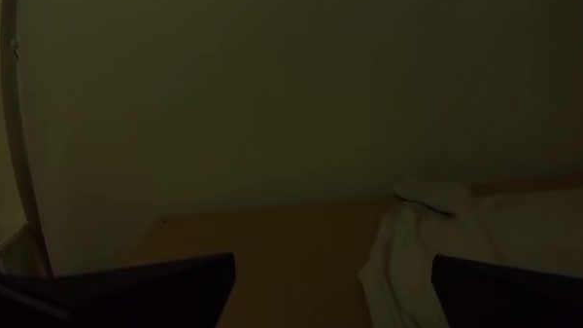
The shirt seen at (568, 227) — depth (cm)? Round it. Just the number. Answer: 35
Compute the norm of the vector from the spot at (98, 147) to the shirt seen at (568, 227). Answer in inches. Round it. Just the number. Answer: 32
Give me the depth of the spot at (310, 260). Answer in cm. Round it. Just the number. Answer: 40
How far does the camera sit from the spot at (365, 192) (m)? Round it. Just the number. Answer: 0.62
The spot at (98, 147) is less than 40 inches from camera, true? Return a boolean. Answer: true
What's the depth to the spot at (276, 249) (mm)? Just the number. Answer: 431
